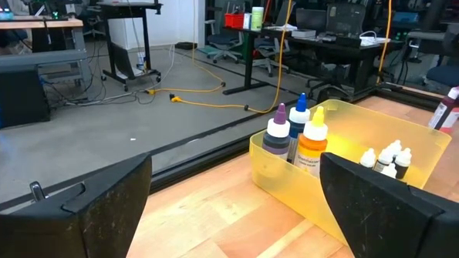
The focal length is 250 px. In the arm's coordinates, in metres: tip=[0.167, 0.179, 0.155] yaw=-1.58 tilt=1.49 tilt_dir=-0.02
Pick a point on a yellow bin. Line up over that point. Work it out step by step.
Yellow bin: at (363, 129)
Where the gripper would land: below the image
Gap right in the image ≈ 0.269 m
Gap up in the image ≈ 0.314 m
Image right, in the arm's axes = (cos(yaw), sin(yaw)) = (cos(-1.58), sin(-1.58)) = (-0.009, -1.000)
Image up, in the arm's axes = (-sin(yaw), cos(yaw)) = (1.000, -0.009)
Move = gap right × image right + gap up × image up = 0.269 × (-0.009, -1.000) + 0.314 × (1.000, -0.009) = (0.312, -0.272) m
Target = tip + move = (0.167, 0.179) + (0.312, -0.272) = (0.479, -0.093) m
Length of the move = √(0.312² + (-0.272)²) = 0.414 m
Lined up to begin with (within 0.02 m)? 0.414 ≥ 0.02, so no
